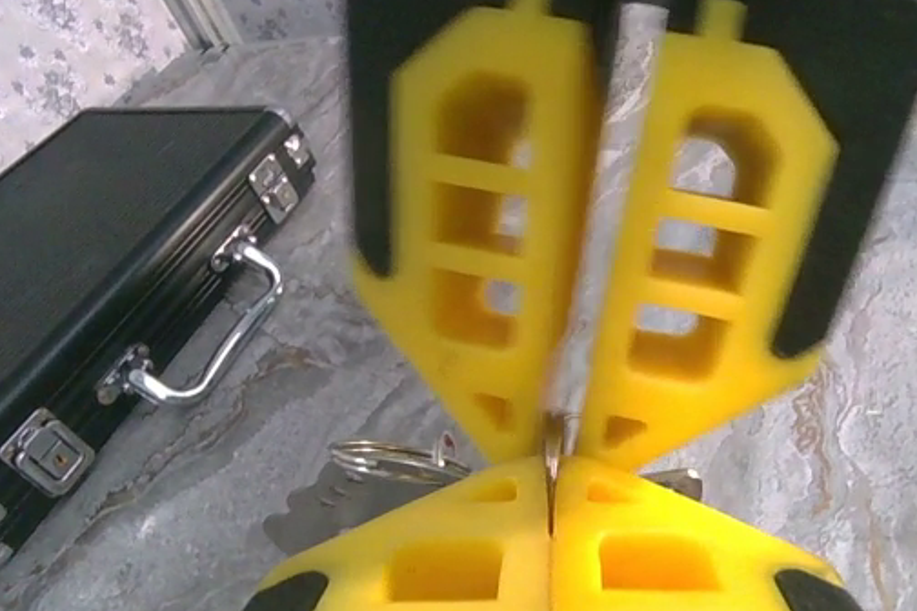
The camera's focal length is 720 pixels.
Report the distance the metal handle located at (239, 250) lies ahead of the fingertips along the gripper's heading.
Roughly 31.0 cm.
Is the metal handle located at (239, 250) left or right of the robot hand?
Left.
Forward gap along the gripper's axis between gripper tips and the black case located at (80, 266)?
Still 26.8 cm.
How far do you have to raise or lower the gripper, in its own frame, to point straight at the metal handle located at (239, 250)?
Shift 12.2 cm down.
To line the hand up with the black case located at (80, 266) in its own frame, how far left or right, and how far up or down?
Move the gripper 25.2 cm left and 11.1 cm down.
